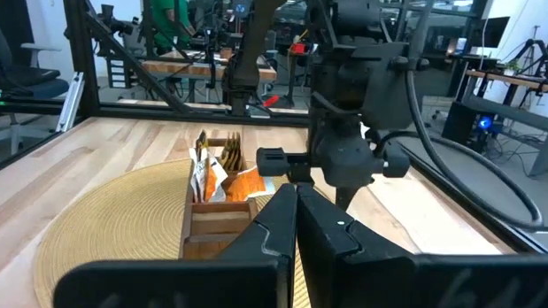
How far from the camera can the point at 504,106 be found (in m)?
3.056

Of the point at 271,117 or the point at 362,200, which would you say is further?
the point at 271,117

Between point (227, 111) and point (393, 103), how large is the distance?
55.9cm

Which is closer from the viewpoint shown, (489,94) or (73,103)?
(73,103)

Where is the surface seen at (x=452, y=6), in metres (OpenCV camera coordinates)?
(2.473, -2.039, 3.928)

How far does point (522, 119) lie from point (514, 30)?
4.081 ft

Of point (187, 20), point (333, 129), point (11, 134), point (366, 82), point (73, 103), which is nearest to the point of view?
point (366, 82)

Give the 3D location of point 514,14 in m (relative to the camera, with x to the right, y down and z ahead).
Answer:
(2.831, -1.639, 3.344)

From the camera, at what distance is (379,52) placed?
268mm

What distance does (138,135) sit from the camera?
2.042 feet

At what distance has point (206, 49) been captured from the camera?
1737mm

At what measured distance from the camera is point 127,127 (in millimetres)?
670

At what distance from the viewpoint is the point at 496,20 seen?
11.013ft

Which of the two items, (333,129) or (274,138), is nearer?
(333,129)

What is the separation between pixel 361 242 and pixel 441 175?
1.806ft

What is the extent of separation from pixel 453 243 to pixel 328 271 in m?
0.383

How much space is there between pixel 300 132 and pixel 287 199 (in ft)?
2.136

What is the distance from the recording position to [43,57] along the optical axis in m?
3.057

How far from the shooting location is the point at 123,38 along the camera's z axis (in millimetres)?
2010

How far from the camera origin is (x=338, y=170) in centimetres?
29.9

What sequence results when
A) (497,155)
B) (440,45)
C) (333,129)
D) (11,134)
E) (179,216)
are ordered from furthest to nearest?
(440,45) > (497,155) > (11,134) > (179,216) > (333,129)

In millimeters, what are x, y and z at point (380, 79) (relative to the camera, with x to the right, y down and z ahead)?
(95, -67, 256)

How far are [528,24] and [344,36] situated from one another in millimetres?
4323
